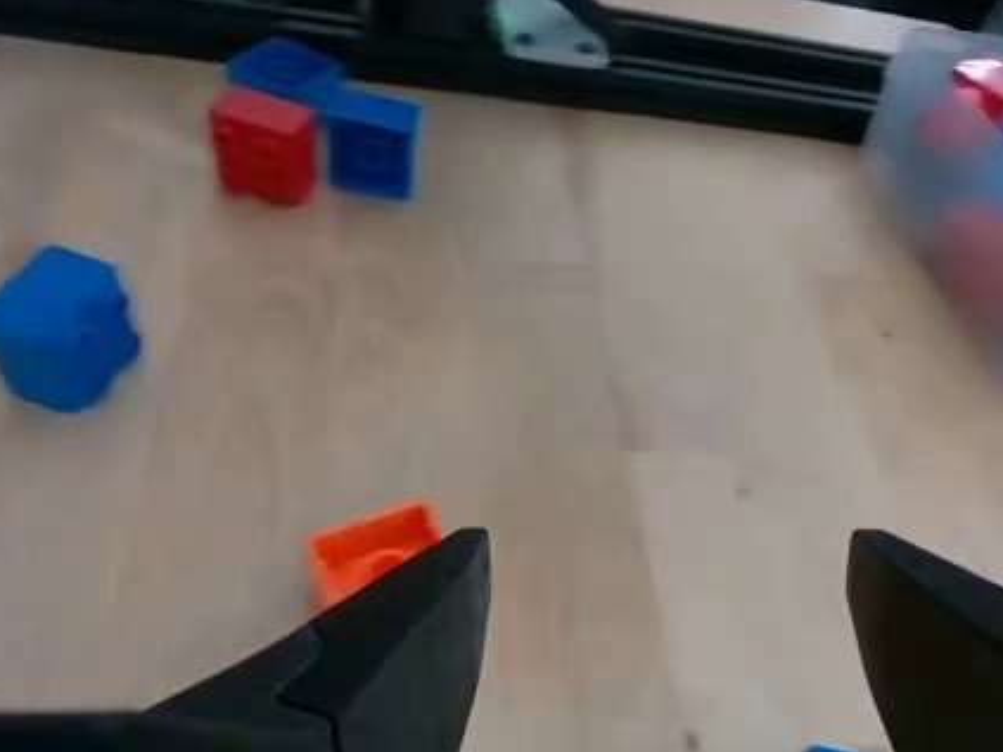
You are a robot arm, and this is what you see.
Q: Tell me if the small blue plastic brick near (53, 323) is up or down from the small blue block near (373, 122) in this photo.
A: down
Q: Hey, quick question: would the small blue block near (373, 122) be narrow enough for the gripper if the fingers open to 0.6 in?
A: Nope
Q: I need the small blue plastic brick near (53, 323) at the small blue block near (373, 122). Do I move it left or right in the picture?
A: right
